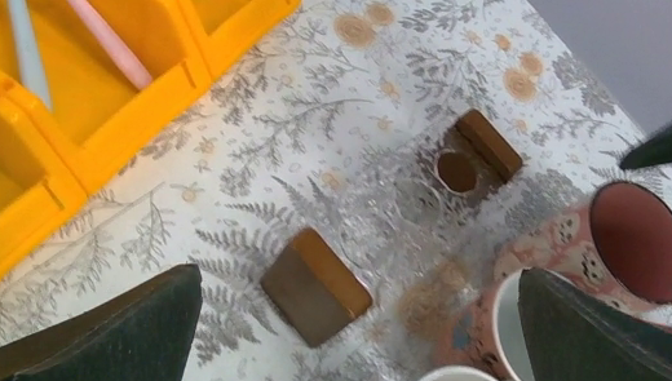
| shallower of the point at (69, 52) and the point at (66, 348) | The point at (66, 348). |
| nearer to lens (the point at (30, 247) / the point at (604, 353)) | The point at (604, 353). |
| the point at (319, 7) range from camera | 20.5 inches. |
| the point at (91, 106) depth | 15.7 inches. |
| the point at (239, 38) camera depth | 16.7 inches. |
